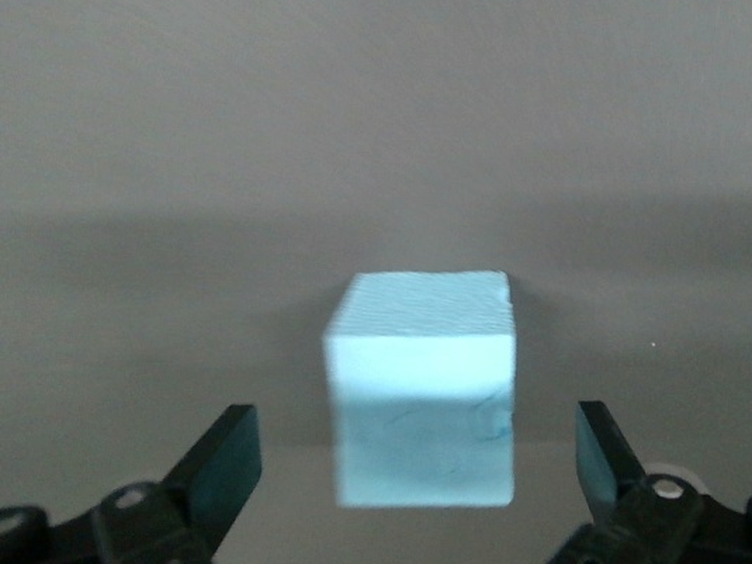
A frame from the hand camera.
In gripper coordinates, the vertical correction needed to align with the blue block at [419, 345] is 2.7 centimeters up.
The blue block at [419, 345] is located 2.8 centimeters from the end effector's fingertips.
